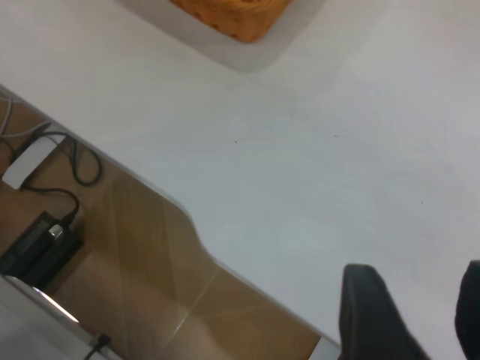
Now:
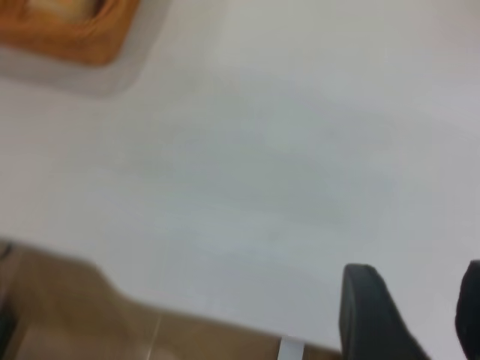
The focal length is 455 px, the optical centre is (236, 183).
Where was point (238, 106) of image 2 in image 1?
[360, 115]
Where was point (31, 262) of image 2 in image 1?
[112, 198]
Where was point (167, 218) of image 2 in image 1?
[260, 197]
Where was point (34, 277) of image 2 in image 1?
[110, 212]
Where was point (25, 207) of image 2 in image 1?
[144, 145]
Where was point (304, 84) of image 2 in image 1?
[432, 114]
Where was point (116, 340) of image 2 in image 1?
[160, 293]
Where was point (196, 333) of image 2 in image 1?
[233, 315]
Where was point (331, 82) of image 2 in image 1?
[461, 121]
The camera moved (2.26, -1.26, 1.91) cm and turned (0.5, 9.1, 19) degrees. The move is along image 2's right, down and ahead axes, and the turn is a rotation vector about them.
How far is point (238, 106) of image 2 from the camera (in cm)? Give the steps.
Match in image 1: (360, 115)
Lens distortion: small
Without the rotation = (360, 115) rotated by (-0.5, -9.1, -19) degrees = (259, 97)
Disparity in x = 259 - 238 = 21 px
Pixels from centre = 259 - 236 = 23 px
Depth = (focal length * move right - pixels from centre * move ahead) / disparity = (455 * 2.26 - 23 * 1.91) / 21 = (1028.3 - 43.93) / 21 = 984.37 / 21 = 46.9 cm
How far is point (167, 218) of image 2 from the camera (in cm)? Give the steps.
Match in image 1: (260, 197)
Lens distortion: small
Without the rotation = (260, 197) rotated by (-0.5, -9.1, -19) degrees = (193, 204)
Disparity in x = 193 - 167 = 26 px
Pixels from centre = 193 - 236 = -43 px
Depth = (focal length * move right - pixels from centre * move ahead) / disparity = (455 * 2.26 - (-43) * 1.91) / 26 = (1028.3 - (-82.13)) / 26 = 1110.43 / 26 = 42.7 cm
